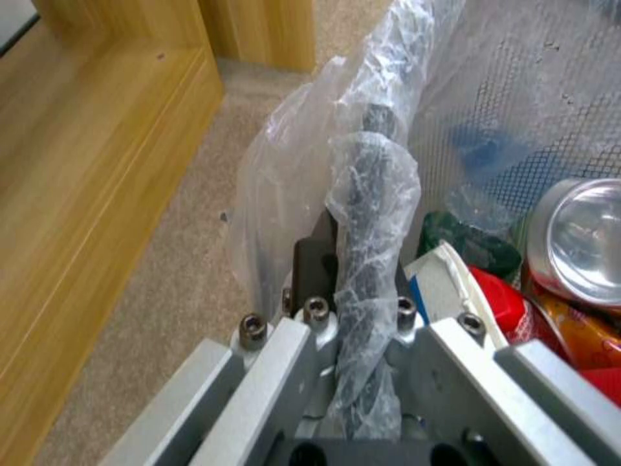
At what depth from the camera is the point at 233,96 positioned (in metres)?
0.593

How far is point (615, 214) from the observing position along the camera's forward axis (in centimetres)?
15.9

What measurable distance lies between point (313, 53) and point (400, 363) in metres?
0.563

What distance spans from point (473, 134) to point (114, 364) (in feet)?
1.441

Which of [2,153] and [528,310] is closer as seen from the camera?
[528,310]

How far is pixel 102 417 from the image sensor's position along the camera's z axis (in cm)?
37.1

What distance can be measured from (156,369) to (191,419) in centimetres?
37.4

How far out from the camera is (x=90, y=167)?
43.4cm

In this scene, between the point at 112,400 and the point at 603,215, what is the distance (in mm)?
475

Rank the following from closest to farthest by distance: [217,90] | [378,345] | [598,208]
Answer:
[378,345], [598,208], [217,90]

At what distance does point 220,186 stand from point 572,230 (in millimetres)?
447

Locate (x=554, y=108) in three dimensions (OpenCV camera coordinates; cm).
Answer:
(13.4, -5.2, 17.1)

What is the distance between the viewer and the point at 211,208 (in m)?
0.488

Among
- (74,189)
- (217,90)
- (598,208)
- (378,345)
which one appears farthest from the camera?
(217,90)

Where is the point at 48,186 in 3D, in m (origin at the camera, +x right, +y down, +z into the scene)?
(-0.359, -0.051, 0.426)

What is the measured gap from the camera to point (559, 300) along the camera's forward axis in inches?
6.61

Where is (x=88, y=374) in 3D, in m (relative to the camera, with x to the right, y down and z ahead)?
(-0.282, 0.132, 0.394)

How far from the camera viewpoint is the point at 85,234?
387 millimetres

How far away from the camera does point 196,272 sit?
0.444 metres

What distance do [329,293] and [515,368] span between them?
0.176 feet

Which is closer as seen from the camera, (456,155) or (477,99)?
(477,99)

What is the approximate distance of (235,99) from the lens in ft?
1.939
